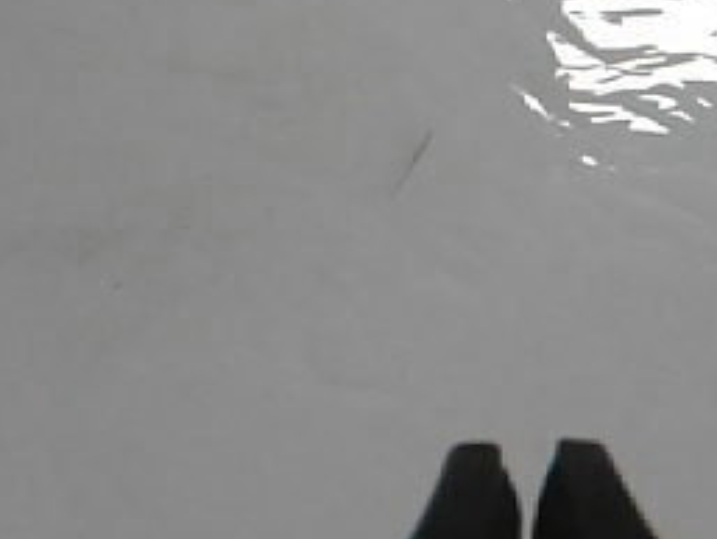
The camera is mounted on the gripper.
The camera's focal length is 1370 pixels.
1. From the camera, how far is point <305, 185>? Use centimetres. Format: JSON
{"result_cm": 28.8}
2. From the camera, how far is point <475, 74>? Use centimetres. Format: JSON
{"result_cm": 29.1}
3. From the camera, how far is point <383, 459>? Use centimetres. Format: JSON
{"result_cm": 26.6}
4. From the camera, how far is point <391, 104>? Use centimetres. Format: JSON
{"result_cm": 29.1}
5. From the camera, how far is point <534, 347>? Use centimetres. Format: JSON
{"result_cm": 26.9}
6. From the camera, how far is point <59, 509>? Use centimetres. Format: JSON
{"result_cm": 27.4}
